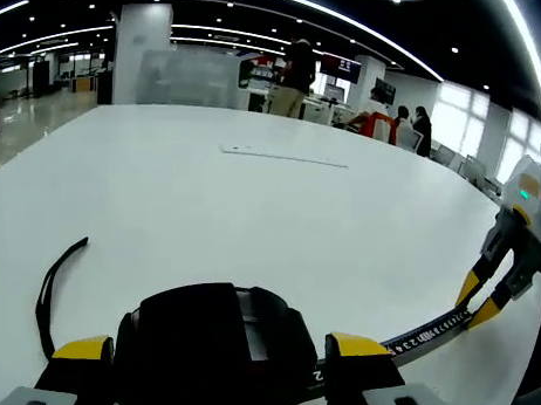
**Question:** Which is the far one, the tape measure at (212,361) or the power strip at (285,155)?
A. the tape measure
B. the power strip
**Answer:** B.

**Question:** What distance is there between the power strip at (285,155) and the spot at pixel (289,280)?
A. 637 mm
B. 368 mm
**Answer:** B.

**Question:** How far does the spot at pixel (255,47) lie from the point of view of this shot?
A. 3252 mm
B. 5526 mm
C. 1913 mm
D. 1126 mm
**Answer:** B.

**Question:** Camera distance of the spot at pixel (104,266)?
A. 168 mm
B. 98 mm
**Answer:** A.

